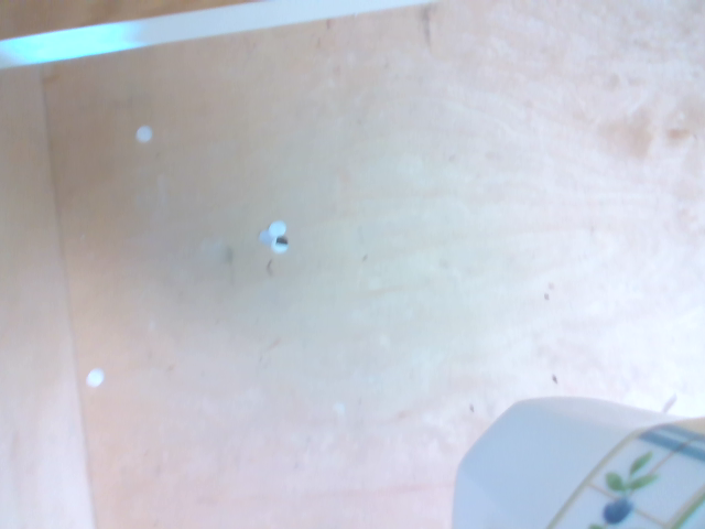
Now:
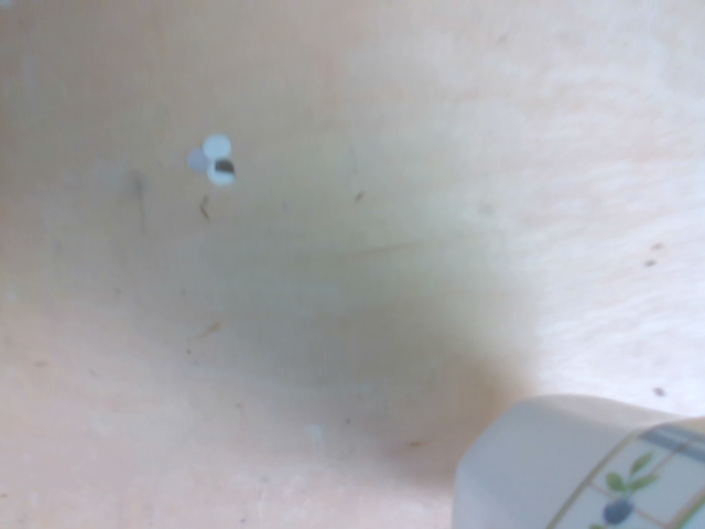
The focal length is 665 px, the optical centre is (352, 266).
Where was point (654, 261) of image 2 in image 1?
[549, 296]
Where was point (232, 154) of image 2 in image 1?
[287, 233]
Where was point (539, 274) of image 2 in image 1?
[478, 305]
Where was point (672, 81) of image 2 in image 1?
[557, 182]
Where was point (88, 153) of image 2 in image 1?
[196, 235]
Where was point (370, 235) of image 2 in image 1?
[372, 282]
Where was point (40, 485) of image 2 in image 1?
[167, 444]
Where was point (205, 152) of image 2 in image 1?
[270, 232]
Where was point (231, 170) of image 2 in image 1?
[286, 242]
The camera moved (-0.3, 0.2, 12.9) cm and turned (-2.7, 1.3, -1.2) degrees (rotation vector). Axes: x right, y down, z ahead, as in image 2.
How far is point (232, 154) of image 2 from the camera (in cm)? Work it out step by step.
Match in image 1: (287, 233)
Lens distortion: small
Corrected for the turn = (287, 233) rotated by (2.7, -1.3, 1.2) degrees = (273, 200)
Parallax in y = 200 - 154 = 46 px
Pixels from centre = 200 - 266 = -66 px
Depth = (focal length * move down - pixels from centre * move ahead) / parallax = (665 * 0.2 - (-66) * 12.9) / 46 = (133 - (-851.4)) / 46 = 984.4 / 46 = 21.4 cm
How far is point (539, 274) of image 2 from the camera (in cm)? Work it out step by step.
Match in image 1: (478, 305)
Lens distortion: small
Corrected for the turn = (478, 305) rotated by (2.7, -1.3, 1.2) degrees = (462, 276)
Parallax in x = 462 - 539 = -77 px
Pixels from centre = 462 - 352 = 110 px
Depth = (focal length * move right - pixels from centre * move ahead) / parallax = (665 * (-0.3) - 110 * 12.9) / (-77) = (-199.5 - 1419) / (-77) = -1618.5 / (-77) = 21.0 cm
